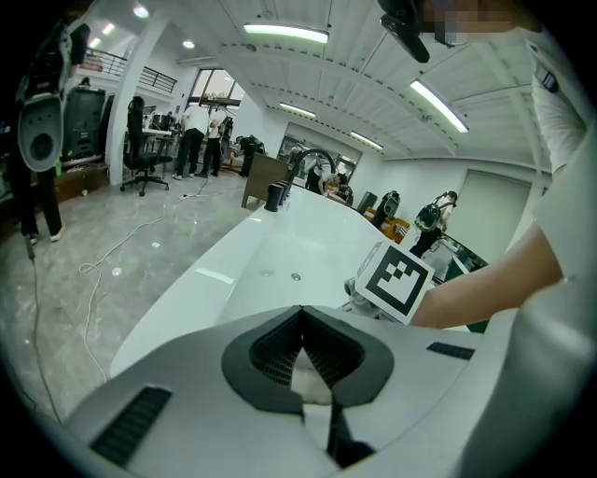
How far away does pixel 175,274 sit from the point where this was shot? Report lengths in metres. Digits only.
0.705
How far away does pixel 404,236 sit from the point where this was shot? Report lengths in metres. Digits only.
2.916
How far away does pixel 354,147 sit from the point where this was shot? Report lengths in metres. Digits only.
4.215
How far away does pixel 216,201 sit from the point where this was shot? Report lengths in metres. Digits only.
1.753
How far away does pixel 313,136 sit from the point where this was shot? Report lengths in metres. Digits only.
4.122
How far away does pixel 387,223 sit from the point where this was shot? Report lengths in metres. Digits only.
3.408
